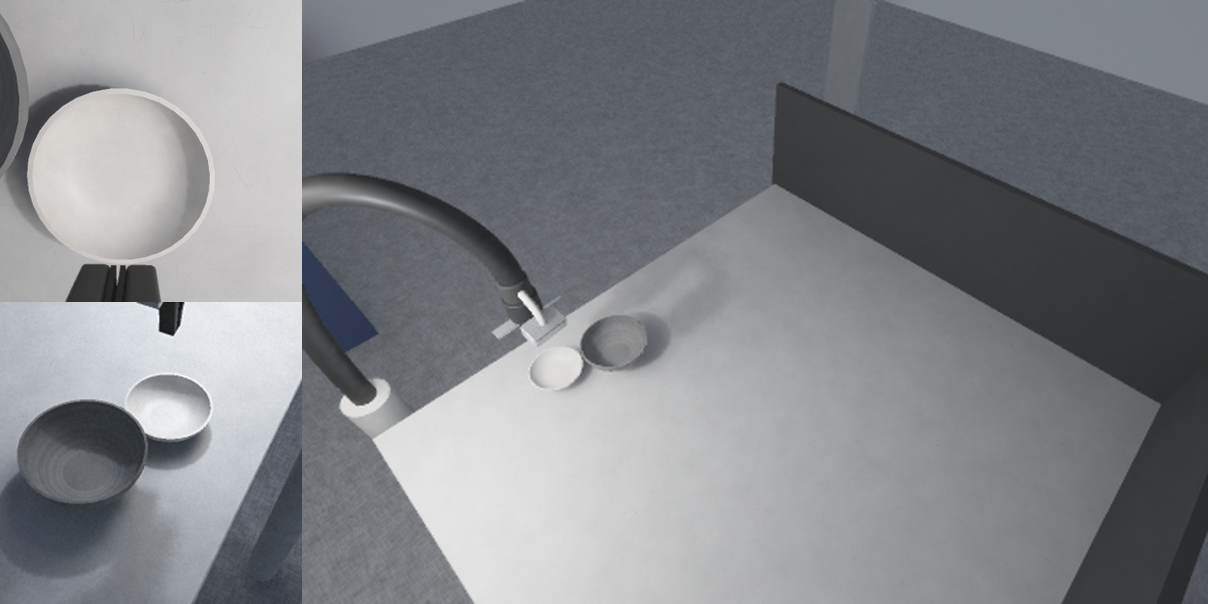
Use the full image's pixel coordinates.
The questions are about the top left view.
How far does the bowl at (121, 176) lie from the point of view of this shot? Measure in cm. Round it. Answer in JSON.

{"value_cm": 25}

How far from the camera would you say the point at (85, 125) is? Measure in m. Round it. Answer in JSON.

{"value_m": 0.23}

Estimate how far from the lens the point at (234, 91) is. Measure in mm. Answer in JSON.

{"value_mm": 234}

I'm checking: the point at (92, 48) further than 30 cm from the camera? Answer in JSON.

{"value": false}

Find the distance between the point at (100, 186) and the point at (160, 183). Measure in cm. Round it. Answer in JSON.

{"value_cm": 4}

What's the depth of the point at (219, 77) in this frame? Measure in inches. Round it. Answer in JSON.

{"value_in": 9}

